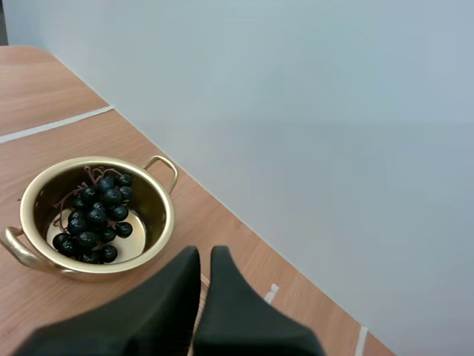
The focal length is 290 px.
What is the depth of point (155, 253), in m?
0.327
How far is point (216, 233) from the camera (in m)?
0.477
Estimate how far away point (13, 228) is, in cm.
26.9
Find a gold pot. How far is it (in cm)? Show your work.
Pixel: (150, 205)
Opposite edges: (88, 156), (90, 280)
Span in pixels = sqrt((90 - 88)**2 + (280 - 156)**2) = 124 px
True span ~ 15.3 cm
Depth = focal length * true span / span in pixels = 290 * 15.3 / 124 = 35.8 cm
